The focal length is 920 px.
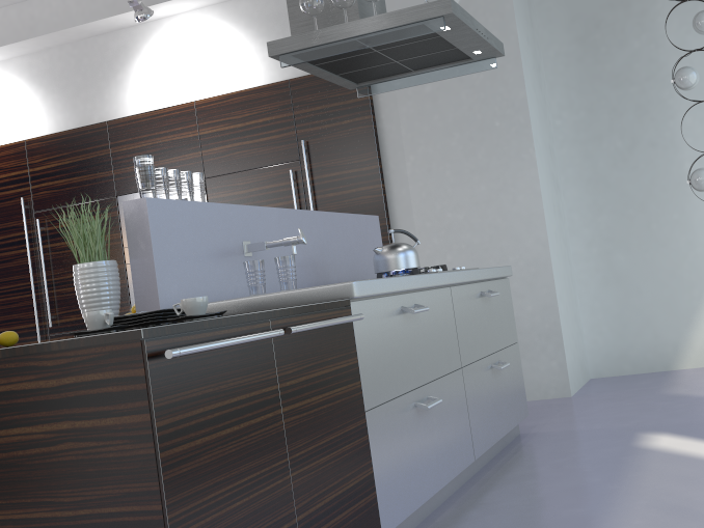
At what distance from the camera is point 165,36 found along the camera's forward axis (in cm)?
721

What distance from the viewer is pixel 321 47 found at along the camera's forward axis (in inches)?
167

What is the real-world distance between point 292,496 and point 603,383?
4498 mm

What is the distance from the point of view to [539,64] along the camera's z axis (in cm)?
675

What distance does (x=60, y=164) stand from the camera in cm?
754

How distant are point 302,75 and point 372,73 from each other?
1.91 metres

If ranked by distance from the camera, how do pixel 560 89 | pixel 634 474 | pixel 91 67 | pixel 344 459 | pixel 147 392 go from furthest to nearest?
pixel 91 67
pixel 560 89
pixel 634 474
pixel 344 459
pixel 147 392

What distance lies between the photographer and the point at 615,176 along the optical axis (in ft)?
22.1

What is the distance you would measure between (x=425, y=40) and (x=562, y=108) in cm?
274

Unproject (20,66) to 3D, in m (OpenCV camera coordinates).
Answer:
(-2.71, -1.62, 7.76)

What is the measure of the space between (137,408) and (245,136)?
5094 millimetres

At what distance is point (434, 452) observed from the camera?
348cm

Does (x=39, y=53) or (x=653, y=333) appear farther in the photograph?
(x=39, y=53)

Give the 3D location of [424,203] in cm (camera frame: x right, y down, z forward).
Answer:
(51, -42, 642)

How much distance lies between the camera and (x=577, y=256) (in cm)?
685

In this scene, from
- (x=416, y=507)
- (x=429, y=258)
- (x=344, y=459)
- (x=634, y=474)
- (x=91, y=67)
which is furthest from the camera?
(x=91, y=67)

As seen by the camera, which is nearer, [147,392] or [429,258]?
[147,392]

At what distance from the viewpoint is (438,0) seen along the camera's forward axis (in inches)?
158

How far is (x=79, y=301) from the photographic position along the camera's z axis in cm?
322

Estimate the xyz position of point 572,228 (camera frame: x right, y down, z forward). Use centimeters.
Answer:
(167, -27, 686)

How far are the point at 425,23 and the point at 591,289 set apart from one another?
3384 millimetres

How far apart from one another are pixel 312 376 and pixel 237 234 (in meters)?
1.27
